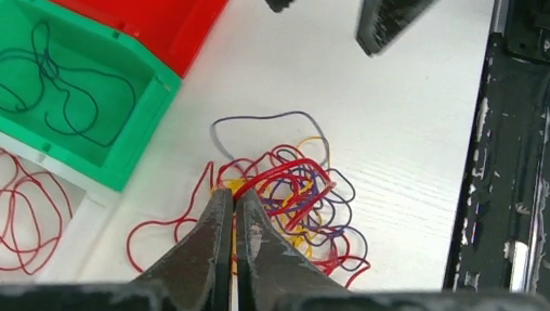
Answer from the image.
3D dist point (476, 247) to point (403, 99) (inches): 6.1
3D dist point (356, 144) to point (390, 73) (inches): 3.3
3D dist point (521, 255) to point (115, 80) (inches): 16.5
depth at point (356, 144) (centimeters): 46.1
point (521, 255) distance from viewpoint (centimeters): 44.1
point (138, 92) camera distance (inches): 18.0
